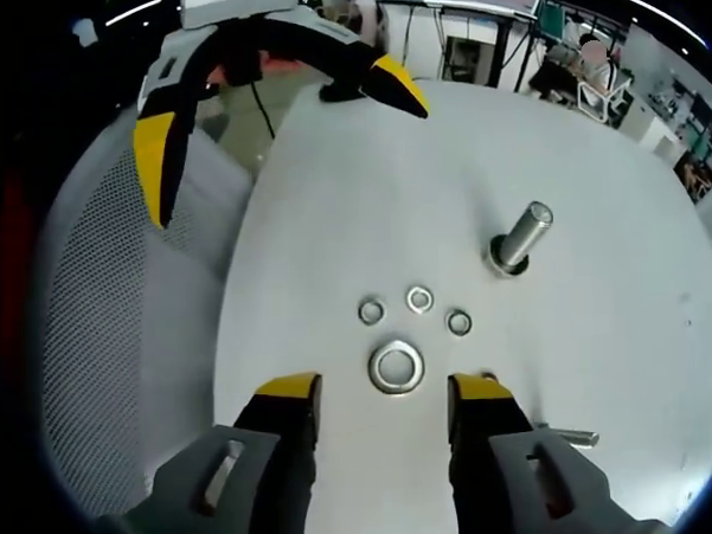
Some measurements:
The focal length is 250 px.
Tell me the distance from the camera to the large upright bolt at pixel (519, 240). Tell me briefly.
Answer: It's about 13.7 centimetres away.
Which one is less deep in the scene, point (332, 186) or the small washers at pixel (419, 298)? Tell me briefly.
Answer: That would be the small washers at pixel (419, 298).
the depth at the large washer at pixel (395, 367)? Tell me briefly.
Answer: 15.1 centimetres or so.
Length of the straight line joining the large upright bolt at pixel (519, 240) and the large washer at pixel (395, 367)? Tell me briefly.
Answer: Roughly 11.6 centimetres.
